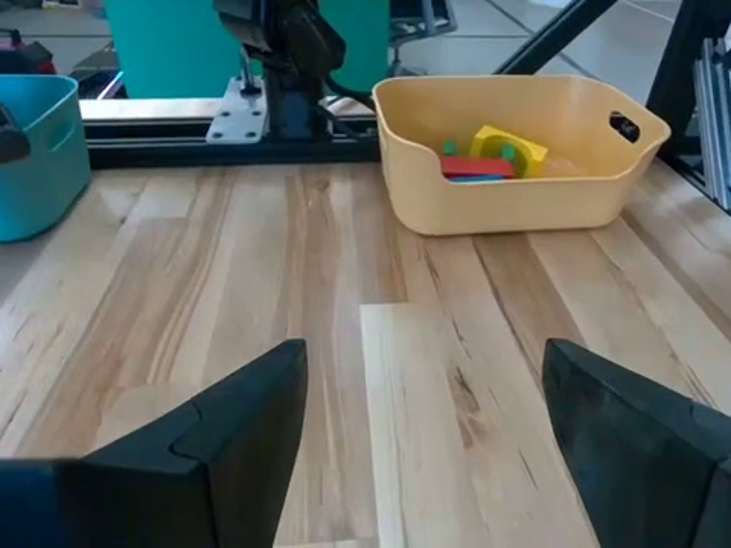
[INFO] lens-to-spot at (574, 331) distance: 0.295m
[INFO] the spot at (513, 232) depth (from camera): 0.380m
[INFO] the spot at (699, 247) distance from viewpoint: 0.364m
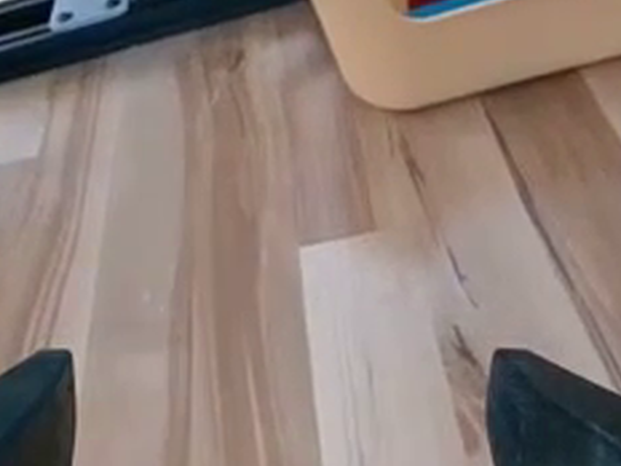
[INFO] lens-to-spot at (467, 317) distance: 0.309m
[INFO] the spot at (598, 378) depth (from camera): 0.281m
[INFO] the spot at (547, 151) distance from viewpoint: 0.363m
